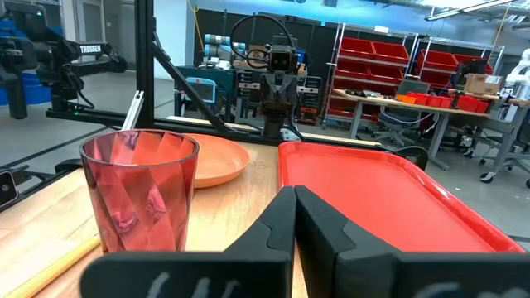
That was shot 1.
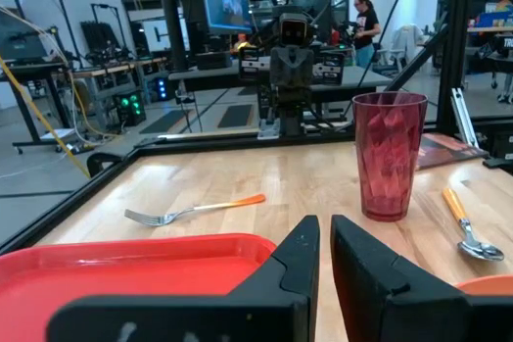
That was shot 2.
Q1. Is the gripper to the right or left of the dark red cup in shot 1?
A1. Right

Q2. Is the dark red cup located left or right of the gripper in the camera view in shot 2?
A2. Right

